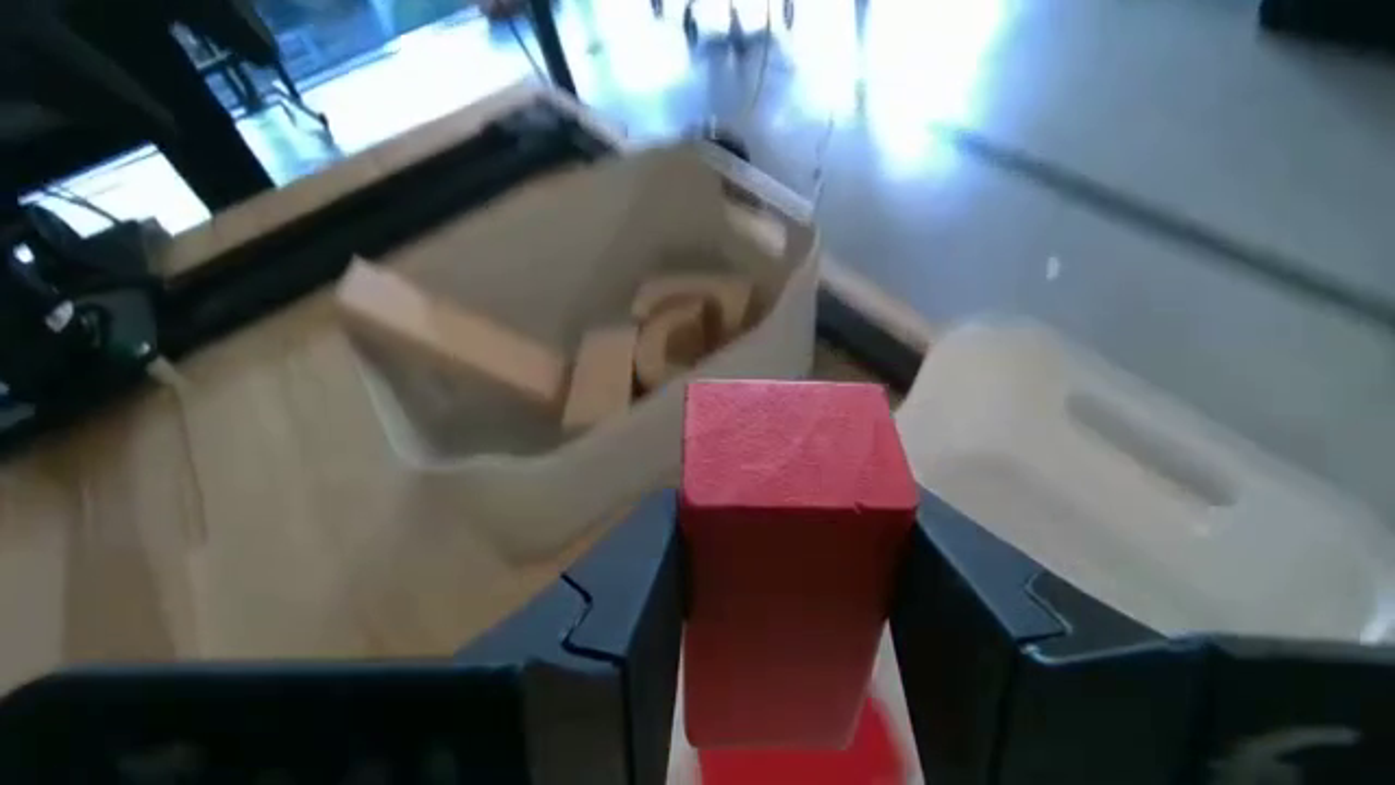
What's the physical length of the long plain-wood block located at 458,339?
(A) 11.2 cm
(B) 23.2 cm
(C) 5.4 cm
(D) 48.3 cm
(A) 11.2 cm
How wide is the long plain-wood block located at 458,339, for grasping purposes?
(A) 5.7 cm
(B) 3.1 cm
(B) 3.1 cm
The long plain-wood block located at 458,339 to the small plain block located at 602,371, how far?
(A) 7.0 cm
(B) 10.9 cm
(A) 7.0 cm
